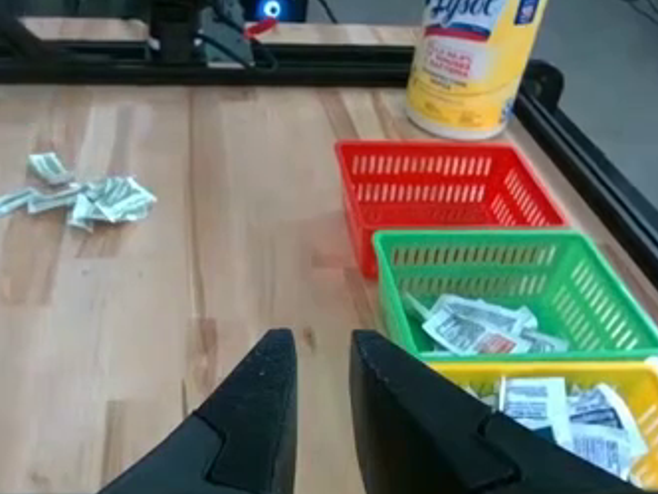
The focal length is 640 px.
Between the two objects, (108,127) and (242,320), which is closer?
(242,320)

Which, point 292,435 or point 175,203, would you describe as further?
point 175,203

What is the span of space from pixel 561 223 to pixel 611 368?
5.37 inches

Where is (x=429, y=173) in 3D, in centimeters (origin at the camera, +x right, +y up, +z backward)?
(8.1, 6.0, -54.3)

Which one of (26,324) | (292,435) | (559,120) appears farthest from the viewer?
(559,120)

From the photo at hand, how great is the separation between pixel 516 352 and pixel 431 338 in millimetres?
53

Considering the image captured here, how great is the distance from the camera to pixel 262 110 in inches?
26.26

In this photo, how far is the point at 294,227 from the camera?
0.521m

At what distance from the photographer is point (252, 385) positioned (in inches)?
3.19

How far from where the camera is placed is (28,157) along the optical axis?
1.783 ft

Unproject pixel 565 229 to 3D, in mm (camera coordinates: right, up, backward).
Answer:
(162, 12, -459)

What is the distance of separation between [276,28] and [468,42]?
291 mm

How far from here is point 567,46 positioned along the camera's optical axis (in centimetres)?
334.4

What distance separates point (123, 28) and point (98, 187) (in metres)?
0.326

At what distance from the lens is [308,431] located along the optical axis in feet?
1.219

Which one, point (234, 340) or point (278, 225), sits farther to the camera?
point (278, 225)

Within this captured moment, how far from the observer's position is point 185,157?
0.580 metres

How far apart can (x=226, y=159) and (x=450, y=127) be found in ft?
0.735

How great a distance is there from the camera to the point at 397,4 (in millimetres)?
3338

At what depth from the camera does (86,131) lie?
1.956 feet

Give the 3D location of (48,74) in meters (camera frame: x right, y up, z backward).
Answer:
(-0.294, 0.181, -0.654)

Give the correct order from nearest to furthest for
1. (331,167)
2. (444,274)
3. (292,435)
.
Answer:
(292,435) → (444,274) → (331,167)

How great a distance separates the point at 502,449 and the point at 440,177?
0.491m
